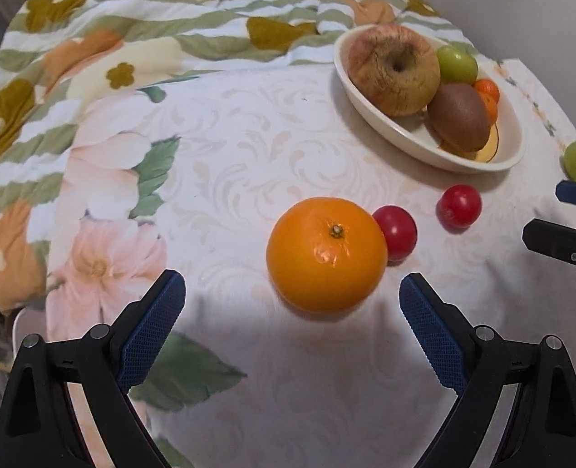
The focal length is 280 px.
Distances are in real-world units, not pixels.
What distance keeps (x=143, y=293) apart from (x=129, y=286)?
1.1 centimetres

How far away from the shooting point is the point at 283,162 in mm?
186

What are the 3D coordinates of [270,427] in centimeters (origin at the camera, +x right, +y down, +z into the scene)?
(-1.0, 10.5, 12.4)

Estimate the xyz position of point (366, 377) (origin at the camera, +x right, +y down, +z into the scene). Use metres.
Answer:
(0.042, 0.081, 0.136)

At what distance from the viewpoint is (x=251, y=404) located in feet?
0.42

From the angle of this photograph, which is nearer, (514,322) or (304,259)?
(304,259)

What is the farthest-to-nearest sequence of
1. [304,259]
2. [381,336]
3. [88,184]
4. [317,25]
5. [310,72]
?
[317,25]
[310,72]
[88,184]
[381,336]
[304,259]

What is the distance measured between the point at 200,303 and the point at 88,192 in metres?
0.12

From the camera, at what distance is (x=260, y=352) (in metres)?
0.14

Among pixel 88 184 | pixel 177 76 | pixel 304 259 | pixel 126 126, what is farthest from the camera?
pixel 177 76

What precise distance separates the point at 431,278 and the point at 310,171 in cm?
10.7

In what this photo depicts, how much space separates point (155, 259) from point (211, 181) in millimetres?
63

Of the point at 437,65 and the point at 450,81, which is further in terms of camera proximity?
the point at 450,81

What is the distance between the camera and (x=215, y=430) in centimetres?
12.1

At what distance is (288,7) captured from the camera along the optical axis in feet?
2.00

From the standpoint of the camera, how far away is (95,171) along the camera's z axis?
173mm

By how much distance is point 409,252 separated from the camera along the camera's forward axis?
0.489 ft

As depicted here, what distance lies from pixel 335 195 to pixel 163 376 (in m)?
0.15

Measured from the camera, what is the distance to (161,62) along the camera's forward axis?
1.511 ft

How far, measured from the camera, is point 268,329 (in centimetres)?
14.5

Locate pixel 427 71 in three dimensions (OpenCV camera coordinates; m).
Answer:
(0.096, -0.108, 0.150)

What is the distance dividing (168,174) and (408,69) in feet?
0.59

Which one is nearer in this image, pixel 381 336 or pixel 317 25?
pixel 381 336
